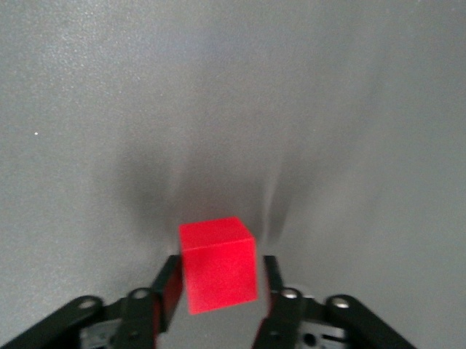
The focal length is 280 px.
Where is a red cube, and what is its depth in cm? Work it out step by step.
Pixel: (219, 246)
Endpoints: (213, 220), (226, 306)
Span in pixels = √((226 − 213)² + (306 − 220)²) = 87 px
Actual span ≈ 4.5 cm
Distance = focal length × actual span / span in pixels = 280 × 4.5 / 87 = 14.5 cm
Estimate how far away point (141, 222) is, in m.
0.154
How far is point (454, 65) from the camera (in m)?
0.187
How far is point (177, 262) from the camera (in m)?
0.151
